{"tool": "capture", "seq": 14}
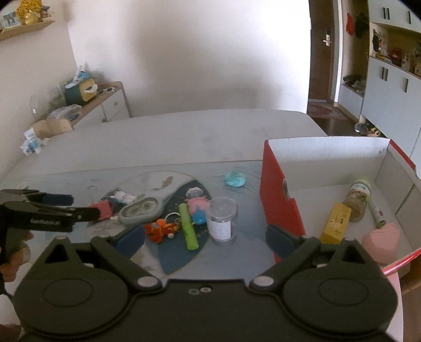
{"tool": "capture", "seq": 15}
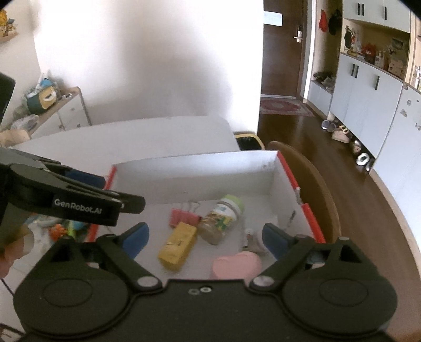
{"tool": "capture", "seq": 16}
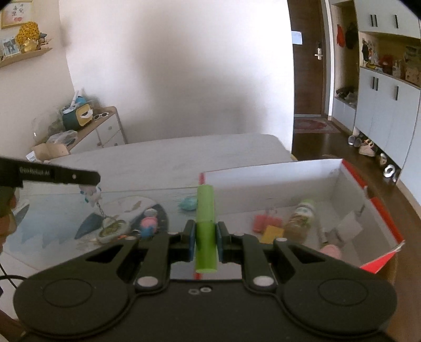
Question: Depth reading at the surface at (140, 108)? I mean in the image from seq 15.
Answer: ~126.8 cm.

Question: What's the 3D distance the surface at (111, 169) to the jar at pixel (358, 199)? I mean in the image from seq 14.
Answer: ~52.8 cm.

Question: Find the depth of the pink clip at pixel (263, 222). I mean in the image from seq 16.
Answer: ~34.0 cm.

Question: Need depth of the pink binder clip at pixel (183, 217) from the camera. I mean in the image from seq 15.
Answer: ~33.0 cm.

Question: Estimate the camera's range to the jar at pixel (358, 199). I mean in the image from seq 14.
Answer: ~24.2 cm.

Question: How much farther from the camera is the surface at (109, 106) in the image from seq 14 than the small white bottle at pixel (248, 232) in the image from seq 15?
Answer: 72.3 cm.

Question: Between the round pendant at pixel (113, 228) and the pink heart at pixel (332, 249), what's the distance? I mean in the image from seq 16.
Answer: ~41.9 cm.

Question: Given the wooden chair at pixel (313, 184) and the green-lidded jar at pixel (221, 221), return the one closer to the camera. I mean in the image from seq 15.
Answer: The green-lidded jar.

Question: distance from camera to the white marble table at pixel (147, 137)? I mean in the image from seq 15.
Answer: ~56.7 cm.

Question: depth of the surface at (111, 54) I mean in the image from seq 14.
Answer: ~100.6 cm.

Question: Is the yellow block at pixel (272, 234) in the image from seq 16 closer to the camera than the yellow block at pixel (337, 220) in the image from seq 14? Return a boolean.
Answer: False

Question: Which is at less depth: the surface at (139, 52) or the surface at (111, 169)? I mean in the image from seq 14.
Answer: The surface at (111, 169).

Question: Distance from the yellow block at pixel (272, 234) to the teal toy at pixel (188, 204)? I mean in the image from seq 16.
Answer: ~19.1 cm.

